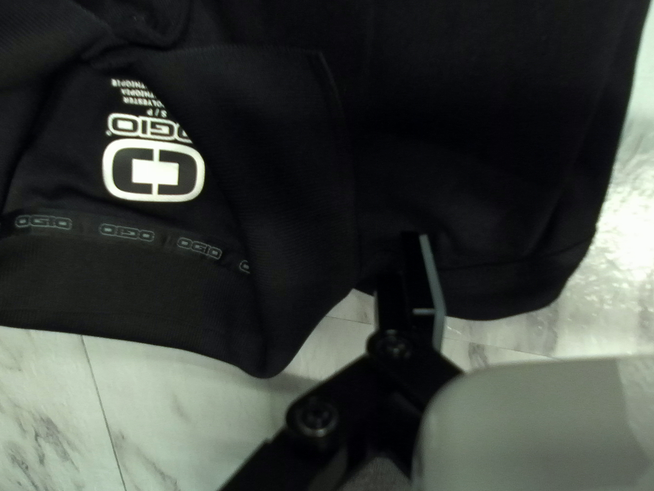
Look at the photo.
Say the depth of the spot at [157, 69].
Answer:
The distance from the camera to the spot at [157, 69] is 17.2cm.
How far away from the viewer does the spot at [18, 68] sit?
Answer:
The spot at [18, 68] appears at a camera distance of 17.1cm.
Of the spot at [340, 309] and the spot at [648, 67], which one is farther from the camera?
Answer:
From the camera's viewpoint, the farther of the spot at [648, 67] and the spot at [340, 309] is the spot at [340, 309].
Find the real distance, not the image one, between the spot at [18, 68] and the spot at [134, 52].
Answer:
Between the spot at [18, 68] and the spot at [134, 52], the distance is 3.7cm.
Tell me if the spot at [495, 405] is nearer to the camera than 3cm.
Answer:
no
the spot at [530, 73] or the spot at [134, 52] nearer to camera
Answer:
For the spot at [530, 73] versus the spot at [134, 52], closer to the camera is the spot at [530, 73].
